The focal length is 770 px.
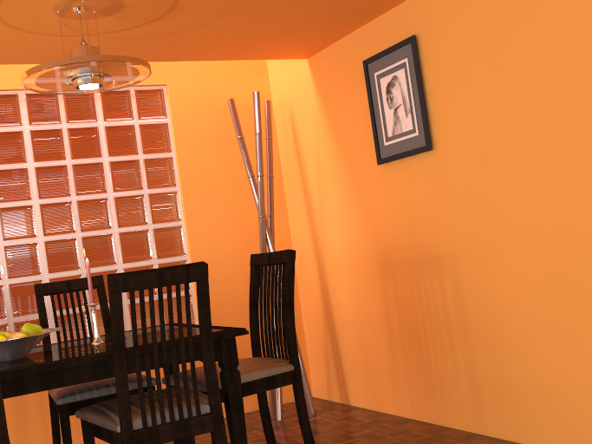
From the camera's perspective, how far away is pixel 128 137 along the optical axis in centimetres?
378

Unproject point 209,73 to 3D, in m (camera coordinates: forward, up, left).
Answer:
(4.01, 0.78, 0.45)

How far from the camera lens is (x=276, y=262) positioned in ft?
9.33

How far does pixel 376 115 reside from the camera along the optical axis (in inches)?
131

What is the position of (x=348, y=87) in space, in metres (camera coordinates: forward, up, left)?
(3.51, 0.61, -0.24)

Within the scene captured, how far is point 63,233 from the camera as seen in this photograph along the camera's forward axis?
3579 mm

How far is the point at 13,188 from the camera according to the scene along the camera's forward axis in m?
3.50

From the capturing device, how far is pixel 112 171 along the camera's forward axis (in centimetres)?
372

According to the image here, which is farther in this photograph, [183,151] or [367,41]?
[183,151]

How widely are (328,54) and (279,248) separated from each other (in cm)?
107

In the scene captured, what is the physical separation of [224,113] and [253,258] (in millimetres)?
1280

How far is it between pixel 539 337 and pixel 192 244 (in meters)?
1.83

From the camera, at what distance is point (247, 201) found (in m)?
4.04

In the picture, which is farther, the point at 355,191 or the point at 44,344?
the point at 355,191

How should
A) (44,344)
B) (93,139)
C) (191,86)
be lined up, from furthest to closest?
(191,86) → (93,139) → (44,344)

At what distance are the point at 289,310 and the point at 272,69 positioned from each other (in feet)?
5.85

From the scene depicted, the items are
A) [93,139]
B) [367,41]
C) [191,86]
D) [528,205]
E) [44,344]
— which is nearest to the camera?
[528,205]

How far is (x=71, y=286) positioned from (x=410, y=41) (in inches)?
65.9

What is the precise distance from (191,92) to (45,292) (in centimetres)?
140

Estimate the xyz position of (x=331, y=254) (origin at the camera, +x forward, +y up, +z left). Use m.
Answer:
(3.80, -0.16, -0.17)

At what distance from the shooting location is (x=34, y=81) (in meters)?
2.51

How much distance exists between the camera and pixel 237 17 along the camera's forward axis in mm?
2973

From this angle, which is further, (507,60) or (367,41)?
(367,41)
